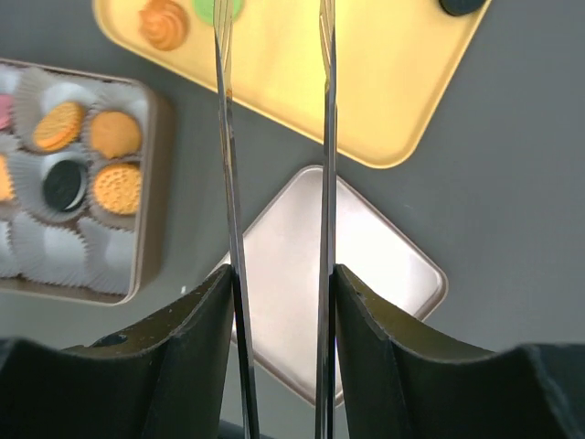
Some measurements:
The distance between the lens and the surface at 347,317 is 109 mm.
The surface at 375,230 has a depth from the camera of 343 mm.
A straight line from the surface at 306,200 to the surface at 112,221 would be 176 mm long.
Of the surface at 378,364 and the surface at 112,221, nearest the camera position is the surface at 378,364.
Straight-line distance, the surface at 347,194 to the surface at 348,198: 4 mm.
